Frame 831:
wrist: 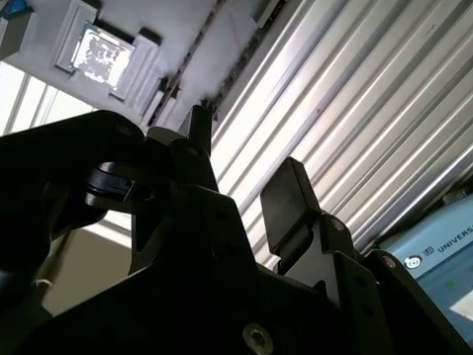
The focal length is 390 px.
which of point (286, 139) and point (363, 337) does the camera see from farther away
point (286, 139)
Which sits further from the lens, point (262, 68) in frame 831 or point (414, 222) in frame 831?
point (414, 222) in frame 831
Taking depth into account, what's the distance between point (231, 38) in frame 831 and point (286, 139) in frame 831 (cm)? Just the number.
10.1
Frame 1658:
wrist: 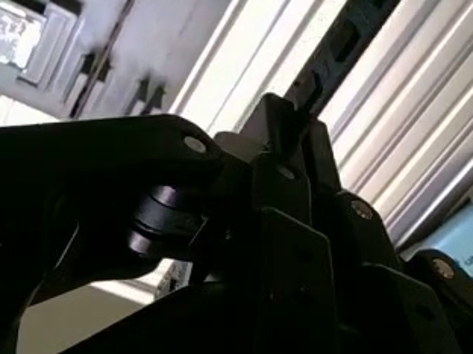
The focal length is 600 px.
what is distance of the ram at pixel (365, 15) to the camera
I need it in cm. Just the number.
13.2
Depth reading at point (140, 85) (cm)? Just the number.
36.8
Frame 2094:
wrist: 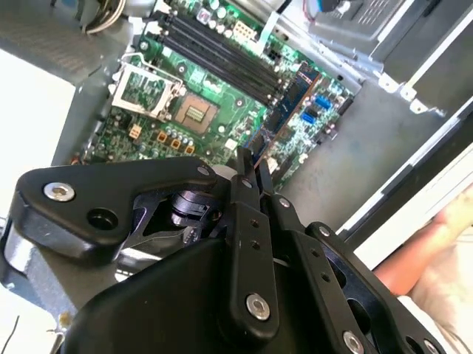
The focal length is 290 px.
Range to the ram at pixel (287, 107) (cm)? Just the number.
14.6
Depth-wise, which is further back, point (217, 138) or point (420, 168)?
point (217, 138)
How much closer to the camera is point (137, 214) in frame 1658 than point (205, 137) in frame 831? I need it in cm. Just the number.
2.9
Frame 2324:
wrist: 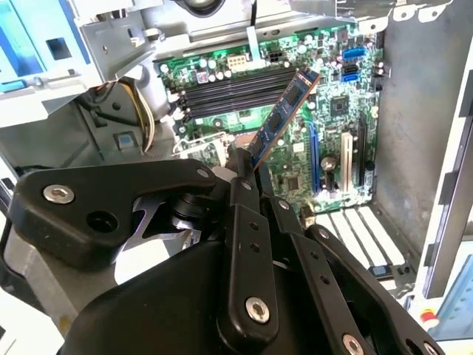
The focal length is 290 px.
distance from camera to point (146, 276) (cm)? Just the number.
6.6
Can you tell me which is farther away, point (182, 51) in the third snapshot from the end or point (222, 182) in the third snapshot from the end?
point (182, 51) in the third snapshot from the end
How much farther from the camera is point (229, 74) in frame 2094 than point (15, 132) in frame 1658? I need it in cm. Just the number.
22.8
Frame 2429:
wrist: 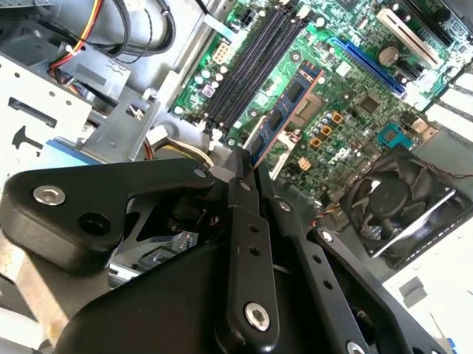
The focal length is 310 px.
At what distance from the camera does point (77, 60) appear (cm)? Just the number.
27.0
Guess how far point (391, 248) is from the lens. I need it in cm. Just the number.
28.5
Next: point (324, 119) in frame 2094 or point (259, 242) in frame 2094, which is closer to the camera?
point (259, 242) in frame 2094
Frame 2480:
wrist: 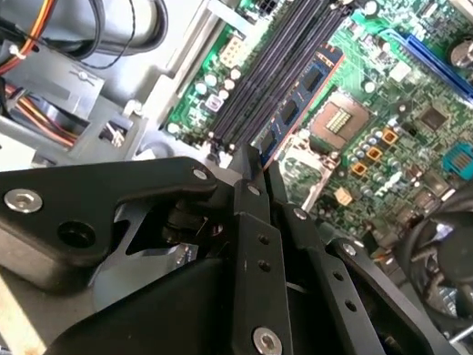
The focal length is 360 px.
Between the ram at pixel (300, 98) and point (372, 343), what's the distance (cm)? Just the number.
9.9
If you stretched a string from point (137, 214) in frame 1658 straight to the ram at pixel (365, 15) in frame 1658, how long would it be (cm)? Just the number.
6.9
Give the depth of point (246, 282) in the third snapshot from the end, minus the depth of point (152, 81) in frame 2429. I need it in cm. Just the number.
-27.0
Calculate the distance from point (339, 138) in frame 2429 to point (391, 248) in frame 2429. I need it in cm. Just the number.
14.2
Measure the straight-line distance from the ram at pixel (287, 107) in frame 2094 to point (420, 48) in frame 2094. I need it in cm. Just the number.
24.9
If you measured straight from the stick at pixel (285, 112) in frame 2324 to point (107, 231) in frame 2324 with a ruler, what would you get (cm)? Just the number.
10.0
